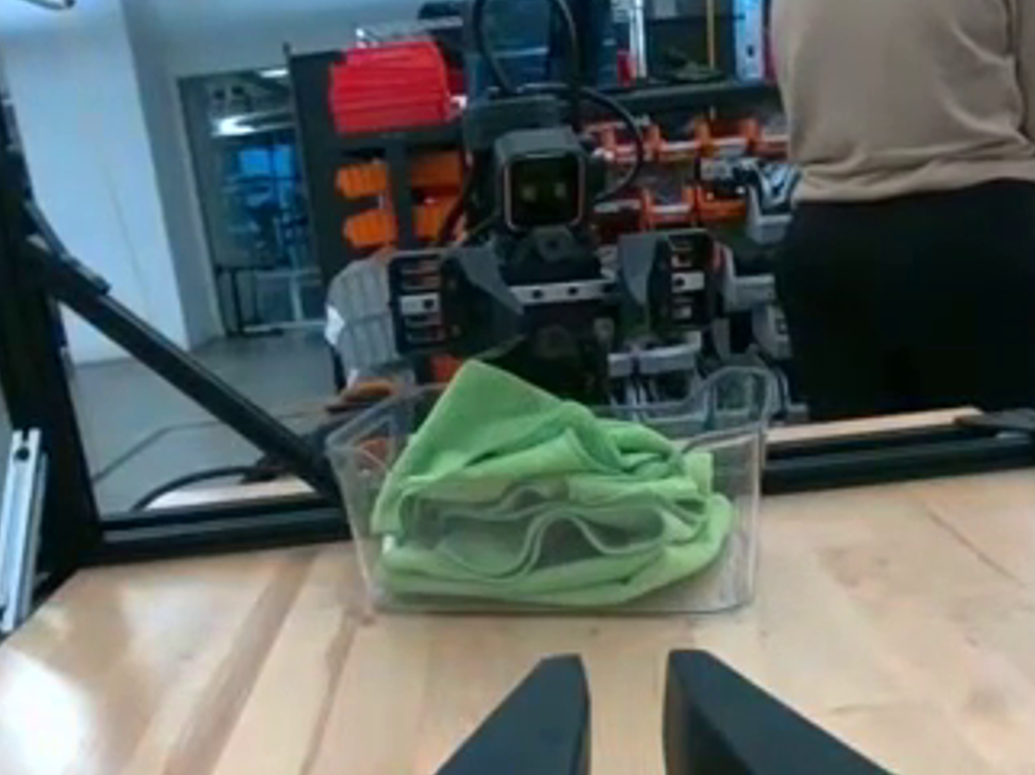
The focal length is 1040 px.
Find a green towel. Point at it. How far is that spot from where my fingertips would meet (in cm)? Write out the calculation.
Where the fingertips would meet: at (622, 695), depth ≈ 10.9 cm
Green towel: at (548, 509), depth ≈ 58.6 cm
Ahead = object depth − fingertip depth = 58.6 − 10.9 = 47.7 cm
Right of the fingertips ≈ 0.4 cm
Down from the fingertips ≈ -2.3 cm
Distance = √(ahead² + right² + down²) = √(47.7² + 0.4² + (-2.3)²) = 47.8 cm
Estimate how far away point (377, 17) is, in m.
5.428
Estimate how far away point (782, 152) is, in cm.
224.3
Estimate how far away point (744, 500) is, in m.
0.622
